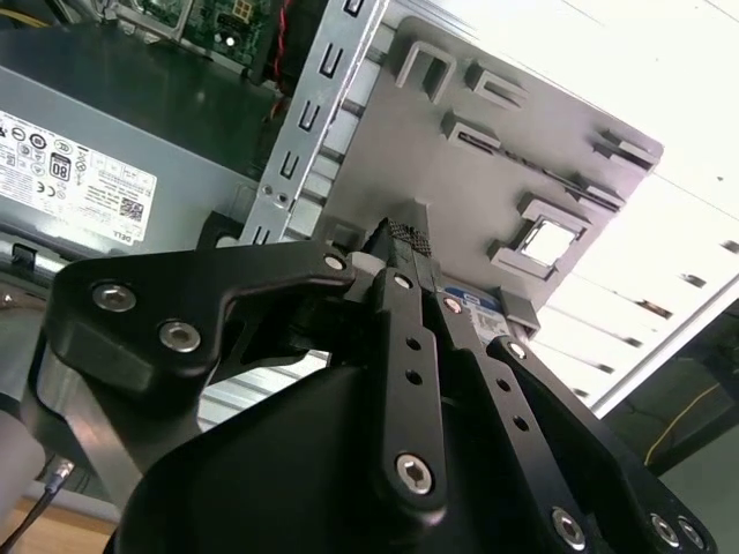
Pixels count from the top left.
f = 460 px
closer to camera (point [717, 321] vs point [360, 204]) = point [360, 204]
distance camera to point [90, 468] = 0.079 metres
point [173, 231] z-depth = 0.221 metres
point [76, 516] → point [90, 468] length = 1.600 metres
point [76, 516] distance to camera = 1.301 metres
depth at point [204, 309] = 0.081 metres
